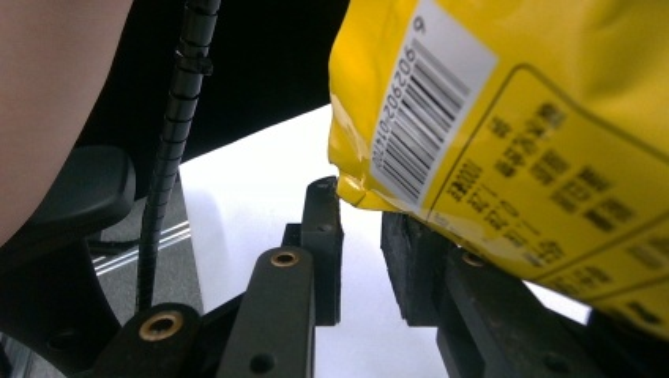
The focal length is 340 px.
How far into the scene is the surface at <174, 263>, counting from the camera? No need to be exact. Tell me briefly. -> Around 44 inches.
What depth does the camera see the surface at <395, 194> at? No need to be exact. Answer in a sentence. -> The surface at <395, 194> sits about 3 inches away.
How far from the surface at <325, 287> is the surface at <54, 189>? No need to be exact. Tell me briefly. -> Around 9 inches, point to point.
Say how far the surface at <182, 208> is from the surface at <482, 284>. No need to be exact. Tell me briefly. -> About 54 inches.
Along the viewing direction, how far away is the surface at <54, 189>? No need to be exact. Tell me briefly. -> Around 9 inches.
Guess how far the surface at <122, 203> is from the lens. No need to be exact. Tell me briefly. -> Roughly 9 inches.
